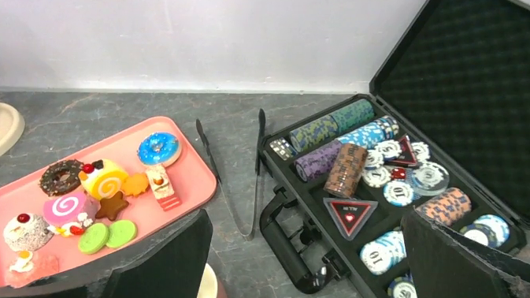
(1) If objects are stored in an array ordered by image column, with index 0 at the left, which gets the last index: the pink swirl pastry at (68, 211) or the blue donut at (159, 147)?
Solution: the blue donut
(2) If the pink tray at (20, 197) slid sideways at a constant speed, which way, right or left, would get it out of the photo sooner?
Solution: left
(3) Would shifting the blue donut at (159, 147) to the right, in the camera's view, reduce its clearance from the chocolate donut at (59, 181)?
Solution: no
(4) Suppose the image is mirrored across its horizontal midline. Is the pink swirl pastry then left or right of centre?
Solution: left
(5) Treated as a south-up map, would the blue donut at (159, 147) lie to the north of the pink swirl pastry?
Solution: no
